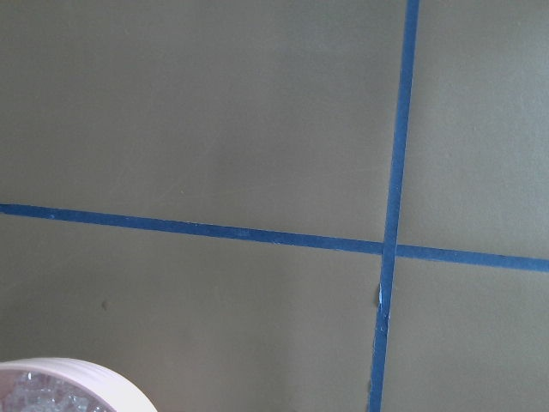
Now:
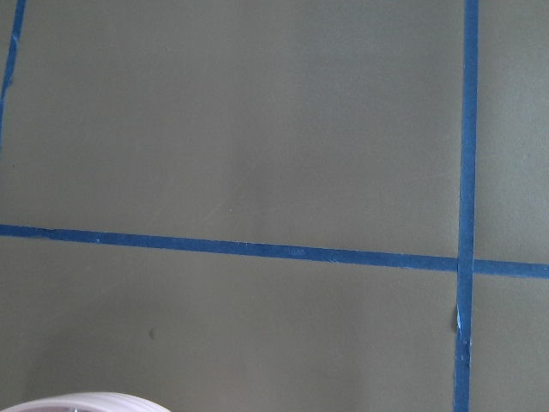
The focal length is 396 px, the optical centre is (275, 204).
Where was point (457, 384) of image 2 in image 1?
[376, 351]
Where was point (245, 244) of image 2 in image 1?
[195, 224]
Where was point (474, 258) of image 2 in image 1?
[397, 243]
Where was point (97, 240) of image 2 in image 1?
[51, 216]
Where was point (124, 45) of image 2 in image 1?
[81, 25]
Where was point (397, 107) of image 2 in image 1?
[339, 104]
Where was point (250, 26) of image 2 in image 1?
[207, 15]
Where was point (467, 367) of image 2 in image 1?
[385, 337]
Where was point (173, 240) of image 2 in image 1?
[127, 219]
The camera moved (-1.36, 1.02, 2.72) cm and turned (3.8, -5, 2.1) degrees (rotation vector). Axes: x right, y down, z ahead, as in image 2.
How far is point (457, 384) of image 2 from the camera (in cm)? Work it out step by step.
Match in image 1: (376, 351)
Lens distortion: small
With the camera's turn undone = (376, 351) rotated by (-3.8, 5, -2.1) degrees = (423, 382)
Shift in x = 423 - 457 = -34 px
Pixels from centre = 423 - 275 = 148 px
Depth = (focal length * move right - pixels from centre * move ahead) / shift = (396 * (-1.36) - 148 * 2.72) / (-34) = (-538.56 - 402.56) / (-34) = -941.12 / (-34) = 27.7 cm
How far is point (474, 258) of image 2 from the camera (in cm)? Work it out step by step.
Match in image 1: (397, 243)
Lens distortion: small
With the camera's turn undone = (397, 243) rotated by (-3.8, 5, -2.1) degrees = (439, 266)
Shift in x = 439 - 474 = -35 px
Pixels from centre = 439 - 275 = 164 px
Depth = (focal length * move right - pixels from centre * move ahead) / shift = (396 * (-1.36) - 164 * 2.72) / (-35) = (-538.56 - 446.08) / (-35) = -984.64 / (-35) = 28.1 cm
